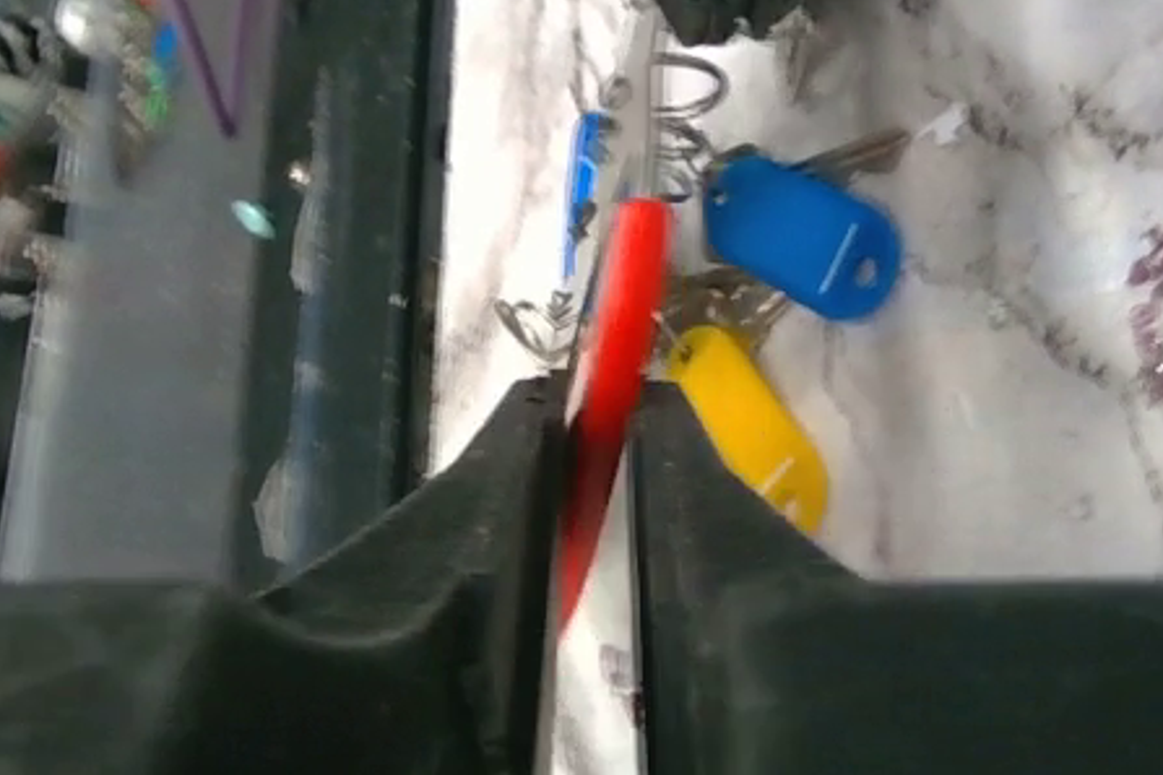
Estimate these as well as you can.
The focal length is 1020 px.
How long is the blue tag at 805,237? 4.1 centimetres, roughly.
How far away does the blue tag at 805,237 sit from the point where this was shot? About 18.4 centimetres from the camera.
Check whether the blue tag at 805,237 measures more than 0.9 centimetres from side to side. yes
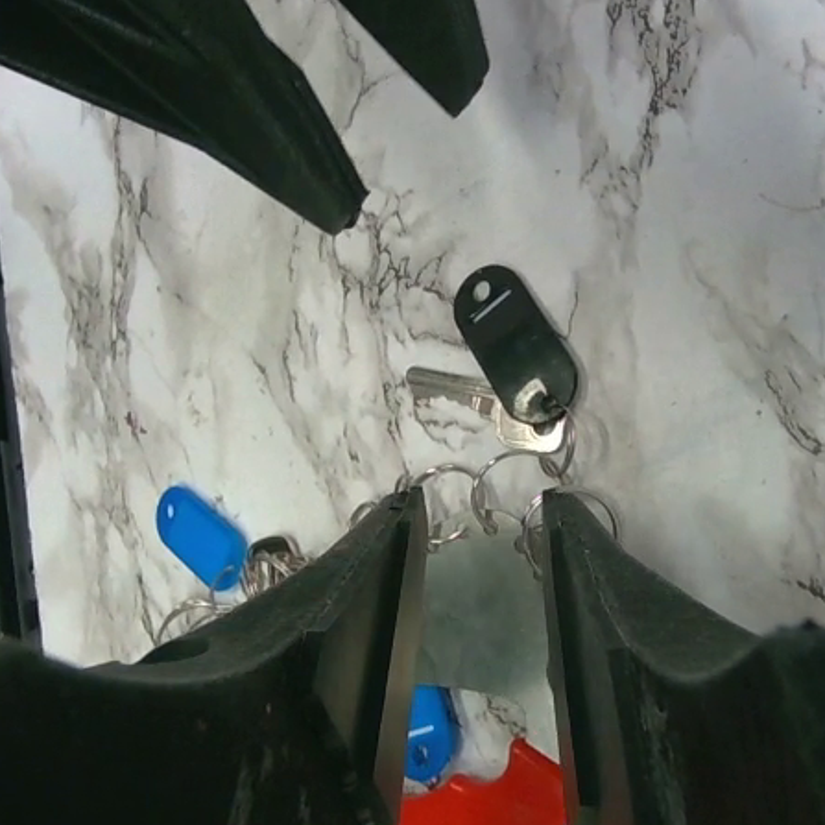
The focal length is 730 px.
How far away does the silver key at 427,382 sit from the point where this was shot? About 20.8 centimetres from the camera.
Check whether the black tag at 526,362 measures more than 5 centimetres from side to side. no
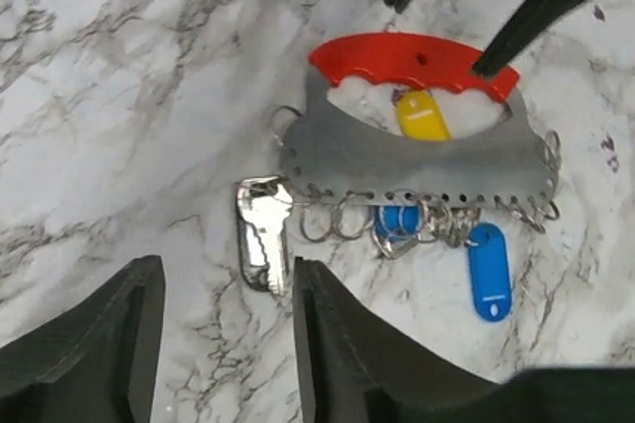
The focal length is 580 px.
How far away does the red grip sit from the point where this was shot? About 28.5 centimetres from the camera.
